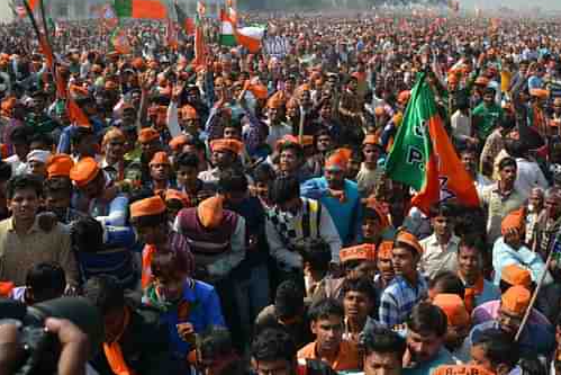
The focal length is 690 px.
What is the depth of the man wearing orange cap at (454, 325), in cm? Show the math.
Edge pixels: (438, 293), (457, 352)
Physical size ≈ 32.4 cm
Apparent size = sqrt((457 - 438)^2 + (352 - 293)^2) = 62 px
Depth = focal length * physical size / apparent size = 690 * 32.4 / 62 = 360.6 cm
